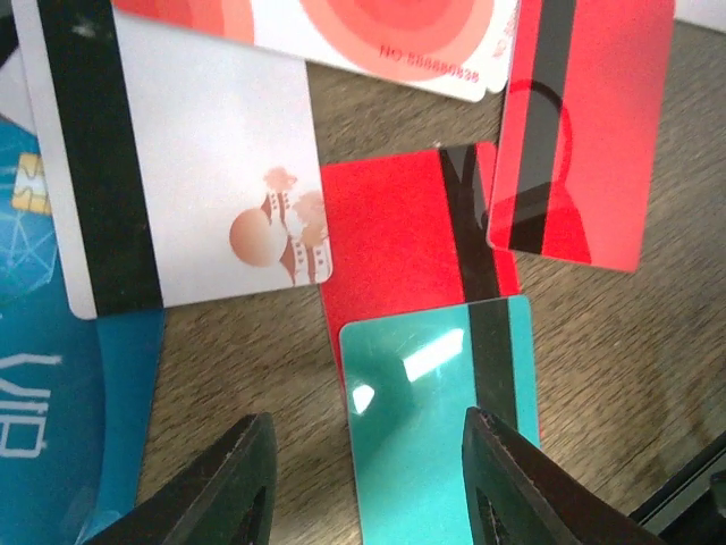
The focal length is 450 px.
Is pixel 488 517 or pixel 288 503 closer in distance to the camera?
pixel 488 517

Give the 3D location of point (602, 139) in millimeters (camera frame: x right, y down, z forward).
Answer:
(69, -40, 128)

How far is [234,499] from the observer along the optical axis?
0.069m

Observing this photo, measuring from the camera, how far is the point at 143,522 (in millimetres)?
54

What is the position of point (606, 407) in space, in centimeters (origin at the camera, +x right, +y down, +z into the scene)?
(7.3, 4.0, 13.4)

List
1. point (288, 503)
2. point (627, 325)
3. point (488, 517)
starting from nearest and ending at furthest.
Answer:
1. point (488, 517)
2. point (288, 503)
3. point (627, 325)

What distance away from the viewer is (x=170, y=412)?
3.77 inches

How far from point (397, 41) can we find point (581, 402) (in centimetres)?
11.2

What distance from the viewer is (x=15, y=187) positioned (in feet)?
0.278

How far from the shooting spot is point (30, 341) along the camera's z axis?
3.40 inches

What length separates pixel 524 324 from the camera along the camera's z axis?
12.3 cm

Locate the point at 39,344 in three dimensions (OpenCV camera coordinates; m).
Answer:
(-0.065, 0.013, 0.087)

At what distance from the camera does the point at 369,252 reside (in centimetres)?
10.8

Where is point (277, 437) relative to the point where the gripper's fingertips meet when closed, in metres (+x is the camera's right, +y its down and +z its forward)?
(-0.022, 0.003, 0.008)

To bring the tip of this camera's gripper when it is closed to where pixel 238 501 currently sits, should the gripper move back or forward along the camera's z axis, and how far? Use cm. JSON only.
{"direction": "back", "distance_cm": 2.3}

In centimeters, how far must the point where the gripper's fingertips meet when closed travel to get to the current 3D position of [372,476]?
2.2

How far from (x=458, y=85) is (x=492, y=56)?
14 mm

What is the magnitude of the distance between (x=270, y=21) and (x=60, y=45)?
41 millimetres

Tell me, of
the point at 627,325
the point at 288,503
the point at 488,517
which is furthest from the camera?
the point at 627,325

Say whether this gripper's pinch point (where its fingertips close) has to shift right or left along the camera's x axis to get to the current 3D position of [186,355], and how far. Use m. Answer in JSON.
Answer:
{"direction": "left", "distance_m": 0.040}

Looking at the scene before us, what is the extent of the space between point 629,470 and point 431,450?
71mm

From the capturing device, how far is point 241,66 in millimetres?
95

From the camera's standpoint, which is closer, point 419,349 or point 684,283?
point 419,349

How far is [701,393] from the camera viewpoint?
14.7 cm

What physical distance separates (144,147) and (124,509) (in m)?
0.076

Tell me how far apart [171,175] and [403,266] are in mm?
56
